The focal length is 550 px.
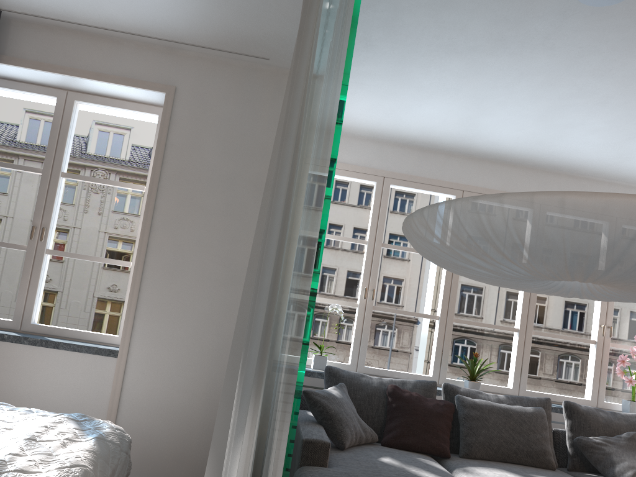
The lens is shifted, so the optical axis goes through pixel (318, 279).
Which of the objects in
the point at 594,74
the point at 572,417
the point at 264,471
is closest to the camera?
the point at 264,471

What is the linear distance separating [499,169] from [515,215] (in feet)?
10.5

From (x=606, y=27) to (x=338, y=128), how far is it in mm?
2630

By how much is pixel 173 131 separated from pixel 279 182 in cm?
204

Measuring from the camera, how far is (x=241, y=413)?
5.62 feet

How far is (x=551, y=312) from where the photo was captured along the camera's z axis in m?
50.3

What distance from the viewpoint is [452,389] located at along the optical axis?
3949mm

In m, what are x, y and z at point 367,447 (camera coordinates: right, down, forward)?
(0.31, 1.05, 3.45)

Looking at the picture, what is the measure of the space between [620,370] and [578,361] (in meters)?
48.8

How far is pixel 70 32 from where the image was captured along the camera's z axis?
139 inches

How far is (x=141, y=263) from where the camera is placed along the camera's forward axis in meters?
3.46

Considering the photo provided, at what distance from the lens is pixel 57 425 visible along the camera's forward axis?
239 cm

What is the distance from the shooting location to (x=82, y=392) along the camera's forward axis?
3384mm

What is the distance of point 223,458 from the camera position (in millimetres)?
1703

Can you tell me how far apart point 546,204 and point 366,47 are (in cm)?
195

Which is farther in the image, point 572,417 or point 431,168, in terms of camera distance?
point 431,168

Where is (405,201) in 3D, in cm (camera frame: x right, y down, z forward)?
(945, -848, 5950)

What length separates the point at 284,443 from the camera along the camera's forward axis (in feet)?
2.30

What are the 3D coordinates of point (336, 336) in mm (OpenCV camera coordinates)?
(1992, 6211, 59707)

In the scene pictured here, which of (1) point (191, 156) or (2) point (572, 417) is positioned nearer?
(1) point (191, 156)

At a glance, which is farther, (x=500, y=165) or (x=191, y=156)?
(x=500, y=165)

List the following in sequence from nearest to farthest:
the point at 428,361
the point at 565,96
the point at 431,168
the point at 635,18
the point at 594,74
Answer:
the point at 635,18 < the point at 594,74 < the point at 565,96 < the point at 431,168 < the point at 428,361

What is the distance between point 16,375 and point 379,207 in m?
2.92
